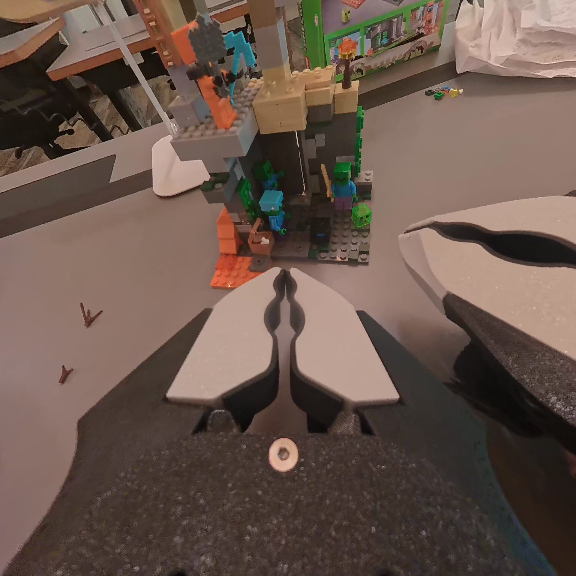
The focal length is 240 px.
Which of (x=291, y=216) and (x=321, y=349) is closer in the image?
(x=321, y=349)

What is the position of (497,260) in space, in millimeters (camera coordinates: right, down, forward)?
(74, -10, 85)

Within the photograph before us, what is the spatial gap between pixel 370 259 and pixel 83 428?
22.8 centimetres

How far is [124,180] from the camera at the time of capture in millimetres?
340

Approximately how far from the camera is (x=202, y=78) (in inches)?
5.02

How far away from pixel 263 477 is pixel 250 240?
6.68 inches

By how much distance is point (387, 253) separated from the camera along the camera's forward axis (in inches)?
7.69

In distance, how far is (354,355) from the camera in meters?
0.08

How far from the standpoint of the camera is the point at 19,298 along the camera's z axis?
9.75 inches

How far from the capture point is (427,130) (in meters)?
0.27

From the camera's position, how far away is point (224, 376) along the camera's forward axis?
0.07m

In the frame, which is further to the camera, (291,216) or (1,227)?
(1,227)

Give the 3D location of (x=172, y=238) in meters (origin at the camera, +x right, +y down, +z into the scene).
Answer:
(-0.121, -0.052, 0.255)

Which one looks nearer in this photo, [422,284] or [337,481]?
[337,481]

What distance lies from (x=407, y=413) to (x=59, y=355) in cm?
26.2

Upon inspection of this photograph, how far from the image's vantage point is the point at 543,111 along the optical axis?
250 millimetres

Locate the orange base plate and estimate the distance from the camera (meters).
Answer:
(230, 271), 0.212 meters

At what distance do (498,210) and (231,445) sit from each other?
0.13m
